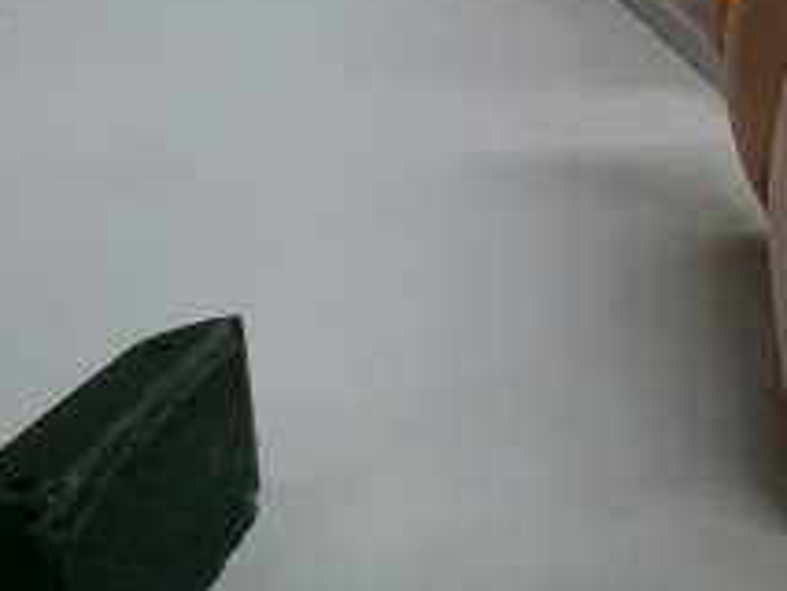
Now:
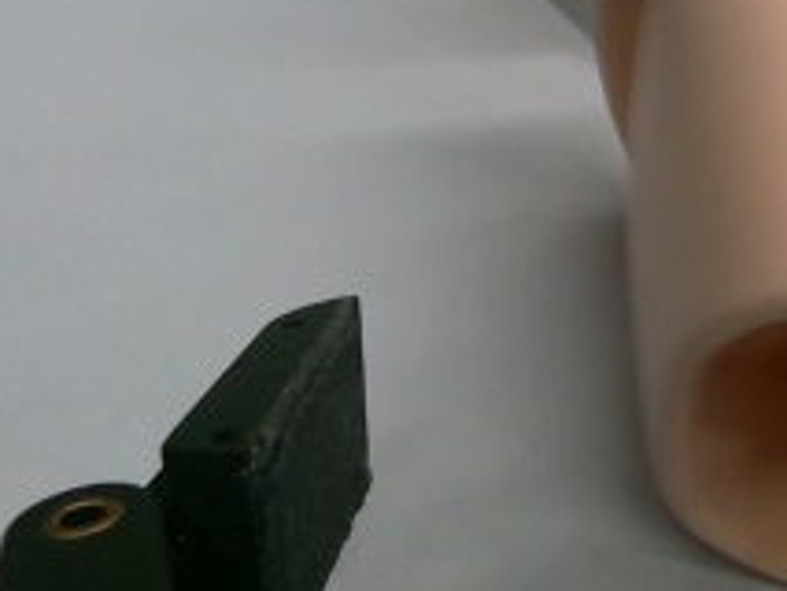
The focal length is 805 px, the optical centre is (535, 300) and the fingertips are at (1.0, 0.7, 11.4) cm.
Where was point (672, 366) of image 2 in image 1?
out of view
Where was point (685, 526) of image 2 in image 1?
out of view
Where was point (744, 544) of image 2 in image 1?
out of view
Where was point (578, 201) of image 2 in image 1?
[694, 225]
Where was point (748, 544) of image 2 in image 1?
out of view
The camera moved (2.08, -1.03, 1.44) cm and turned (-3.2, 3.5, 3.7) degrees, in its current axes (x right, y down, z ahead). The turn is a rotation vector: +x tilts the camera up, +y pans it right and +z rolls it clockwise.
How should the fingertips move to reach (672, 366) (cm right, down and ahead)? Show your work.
Same point in image 1: out of view, so can't triangulate
Estimated depth ≈ 12.8 cm
Right of the camera = (x - centre x) · depth / focal length = (672 - 535) · 12.8 / 805 = 2.2 cm
Down from the camera = (y - centre y) · depth / focal length = (366 - 300) · 12.8 / 805 = 1.0 cm
From the fingertips = (right, down, depth) - fingertips = (2.2, 1.0, 12.8) - (1.0, 0.7, 11.4) = (1.2, 0.3, 1.4) cm
Between the fingers? maybe
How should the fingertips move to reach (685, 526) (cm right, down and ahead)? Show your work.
Same point in image 1: out of view, so can't triangulate
Estimated depth ≈ 15.2 cm
Right of the camera = (x - centre x) · depth / focal length = (685 - 535) · 15.2 / 805 = 2.8 cm
Down from the camera = (y - centre y) · depth / focal length = (526 - 300) · 15.2 / 805 = 4.3 cm
From the fingertips = (right, down, depth) - fingertips = (2.8, 4.3, 15.2) - (1.0, 0.7, 11.4) = (1.8, 3.6, 3.8) cm
Between the fingers? no
